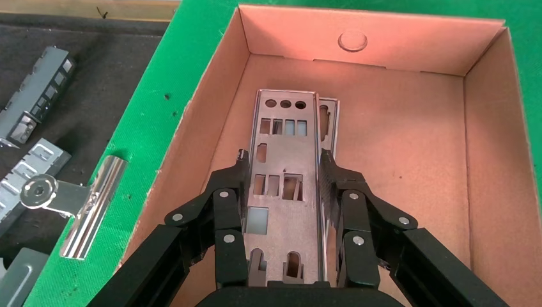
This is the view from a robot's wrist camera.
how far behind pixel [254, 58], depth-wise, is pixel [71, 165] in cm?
Relative to pixel [254, 58], pixel [71, 165] is further back by 5.3 centimeters.
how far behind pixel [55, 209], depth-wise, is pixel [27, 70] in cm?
Relative to pixel [55, 209], pixel [27, 70] is further back by 18.1 centimeters.
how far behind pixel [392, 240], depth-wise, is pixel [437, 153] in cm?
Relative to pixel [392, 240], pixel [437, 153] is further back by 9.9 centimeters.
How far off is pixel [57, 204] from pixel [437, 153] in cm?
Going straight from pixel [437, 153] to pixel [57, 204] covers 29.1 centimeters.
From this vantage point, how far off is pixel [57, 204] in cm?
Along the camera's viewing axis, pixel [57, 204] is 21.1 centimeters out.
